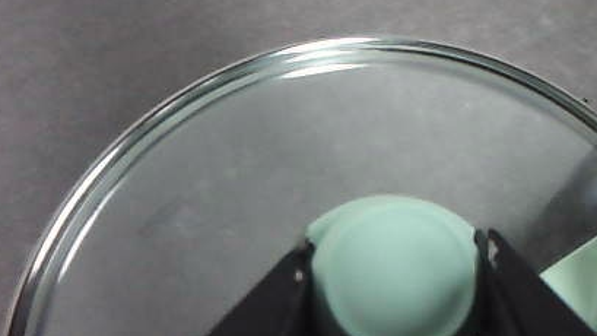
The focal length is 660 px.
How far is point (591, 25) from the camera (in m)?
0.518
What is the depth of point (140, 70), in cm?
45.6
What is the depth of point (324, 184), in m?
0.196
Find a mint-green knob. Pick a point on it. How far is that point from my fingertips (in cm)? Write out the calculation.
Where the fingertips would meet: pixel (403, 258), depth ≈ 12.3 cm
Mint-green knob: pixel (394, 262), depth ≈ 10.8 cm
Forward = object depth - fingertip depth = 10.8 - 12.3 = -1.5 cm
Right of the fingertips ≈ -0.1 cm
Down from the fingertips ≈ -0.3 cm
Straight-line distance = √(forward² + right² + down²) = √((-1.5)² + (-0.1)² + (-0.3)²) = 1.5 cm
